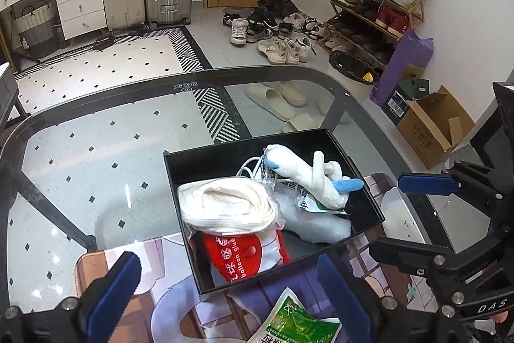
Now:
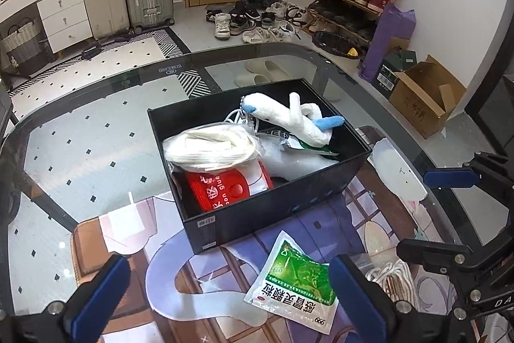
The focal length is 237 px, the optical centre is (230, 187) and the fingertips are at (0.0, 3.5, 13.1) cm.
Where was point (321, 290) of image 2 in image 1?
out of view
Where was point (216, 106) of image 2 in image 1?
[235, 153]
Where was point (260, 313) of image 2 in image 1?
out of view
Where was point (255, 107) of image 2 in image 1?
[278, 165]
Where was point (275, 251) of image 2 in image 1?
[278, 305]
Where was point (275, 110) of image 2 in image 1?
[298, 169]
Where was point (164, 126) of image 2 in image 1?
[179, 169]
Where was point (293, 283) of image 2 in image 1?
[290, 336]
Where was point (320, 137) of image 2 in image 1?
[338, 200]
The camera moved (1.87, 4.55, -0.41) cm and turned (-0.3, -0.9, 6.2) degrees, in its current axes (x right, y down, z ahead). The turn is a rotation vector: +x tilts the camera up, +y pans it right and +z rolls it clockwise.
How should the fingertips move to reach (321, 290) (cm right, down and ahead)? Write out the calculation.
Match in image 1: out of view, so can't triangulate
Depth by eye ≈ 17.8 cm
Right of the camera ≈ 7.8 cm
Down from the camera ≈ 8.8 cm
Offset = (right, down, depth) − fingertips = (7.8, 8.8, 17.8) − (0.0, 3.5, 13.1) = (7.8, 5.3, 4.7) cm
Between the fingers? no
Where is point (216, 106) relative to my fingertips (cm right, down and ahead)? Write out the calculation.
Match in image 1: (235, 153)
Lens distortion: too large to triangulate
Depth by eye ≈ 21.9 cm
Right of the camera ≈ -1.3 cm
Down from the camera ≈ -7.8 cm
Offset = (right, down, depth) − fingertips = (-1.3, -7.8, 21.9) − (0.0, 3.5, 13.1) = (-1.3, -11.3, 8.8) cm
Between the fingers? no
